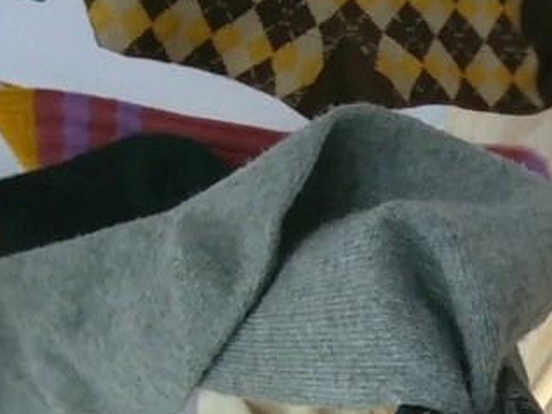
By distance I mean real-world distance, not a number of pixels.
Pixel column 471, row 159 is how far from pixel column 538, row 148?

15.5 in

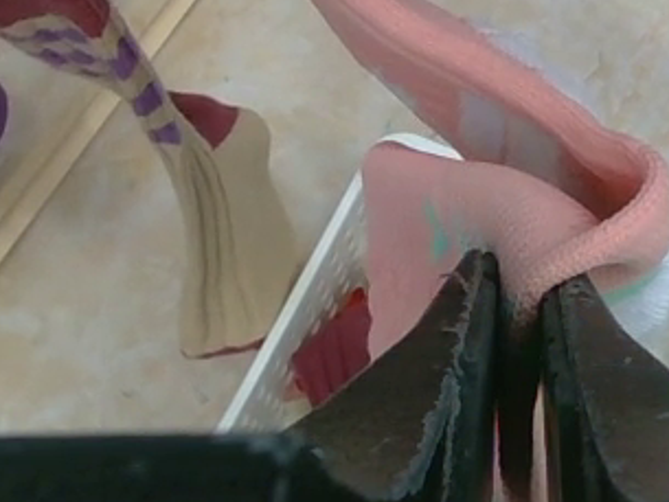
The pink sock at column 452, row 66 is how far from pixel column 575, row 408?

3.5 in

